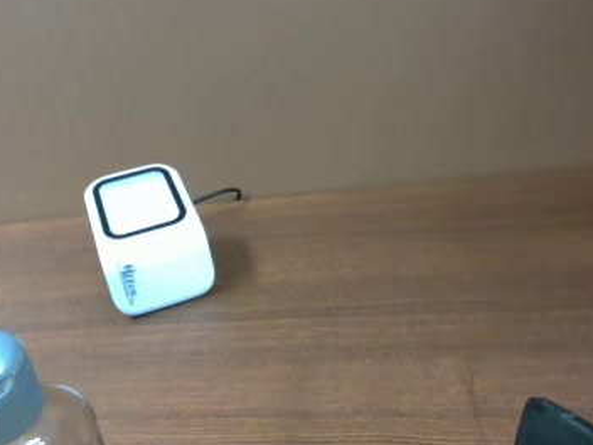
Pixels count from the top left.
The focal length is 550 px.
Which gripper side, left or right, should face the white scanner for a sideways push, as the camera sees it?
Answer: Left
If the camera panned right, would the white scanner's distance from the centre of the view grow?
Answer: Yes
